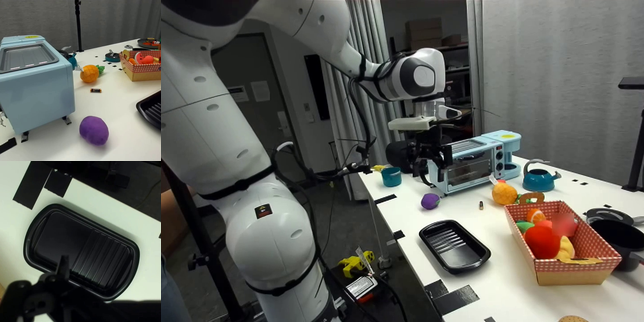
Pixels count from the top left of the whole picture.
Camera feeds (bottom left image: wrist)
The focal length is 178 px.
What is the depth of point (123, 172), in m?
1.151
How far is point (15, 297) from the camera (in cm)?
9.8
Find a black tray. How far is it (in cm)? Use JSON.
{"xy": [61, 230], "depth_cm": 41.2}
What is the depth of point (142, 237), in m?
0.422
